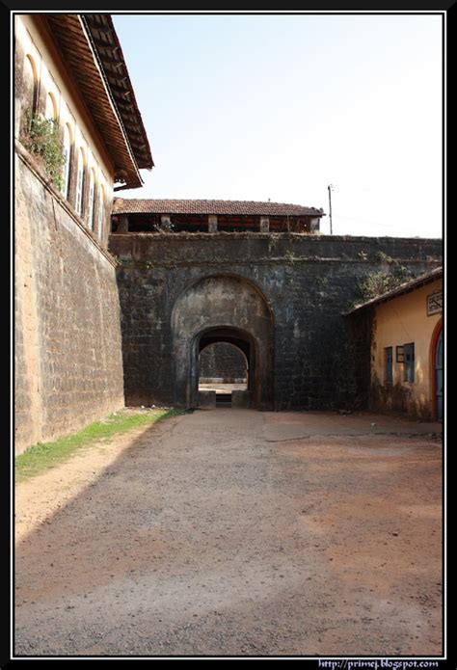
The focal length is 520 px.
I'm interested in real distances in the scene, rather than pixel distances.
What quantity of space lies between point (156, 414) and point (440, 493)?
10562mm

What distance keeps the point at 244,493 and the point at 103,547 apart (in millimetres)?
2002

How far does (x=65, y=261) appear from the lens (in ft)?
36.8

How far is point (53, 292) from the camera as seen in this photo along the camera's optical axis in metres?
10.1

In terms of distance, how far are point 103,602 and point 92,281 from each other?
11.5 meters

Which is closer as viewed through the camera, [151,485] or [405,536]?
[405,536]

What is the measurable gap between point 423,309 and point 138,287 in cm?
907

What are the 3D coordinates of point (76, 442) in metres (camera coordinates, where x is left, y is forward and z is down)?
(2.75, 9.41, 1.94)

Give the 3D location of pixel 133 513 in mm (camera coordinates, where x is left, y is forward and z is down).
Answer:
(895, 4887, 1681)

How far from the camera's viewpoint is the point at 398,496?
536cm

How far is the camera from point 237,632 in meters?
2.59

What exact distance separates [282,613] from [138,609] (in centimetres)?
80

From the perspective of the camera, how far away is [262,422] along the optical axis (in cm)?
1309

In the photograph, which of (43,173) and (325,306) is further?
(325,306)

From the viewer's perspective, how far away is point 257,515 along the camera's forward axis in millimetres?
4766

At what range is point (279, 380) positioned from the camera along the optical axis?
663 inches

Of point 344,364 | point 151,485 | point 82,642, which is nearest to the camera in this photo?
point 82,642

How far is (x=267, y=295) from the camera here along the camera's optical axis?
17.2m

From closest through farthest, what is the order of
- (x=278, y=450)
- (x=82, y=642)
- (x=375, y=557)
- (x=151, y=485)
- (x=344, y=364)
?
(x=82, y=642)
(x=375, y=557)
(x=151, y=485)
(x=278, y=450)
(x=344, y=364)

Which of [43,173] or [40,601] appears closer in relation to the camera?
[40,601]

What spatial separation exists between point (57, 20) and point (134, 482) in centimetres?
880

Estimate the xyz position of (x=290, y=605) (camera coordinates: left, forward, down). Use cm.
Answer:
(-35, 290, 152)

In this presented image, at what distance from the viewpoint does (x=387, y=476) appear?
637cm
